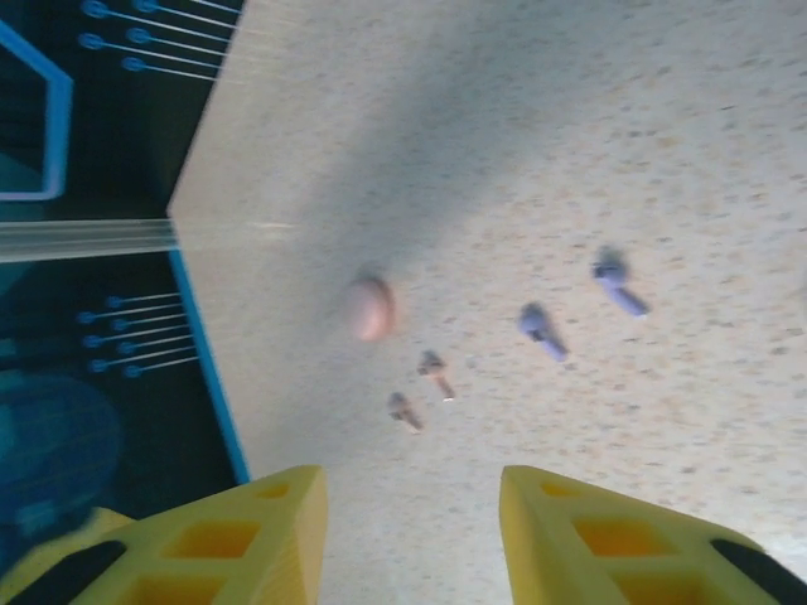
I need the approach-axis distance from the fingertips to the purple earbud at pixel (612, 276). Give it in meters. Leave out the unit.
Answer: 0.150
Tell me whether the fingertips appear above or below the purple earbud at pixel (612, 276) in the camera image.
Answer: below
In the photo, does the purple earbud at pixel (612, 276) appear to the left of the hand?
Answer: nope
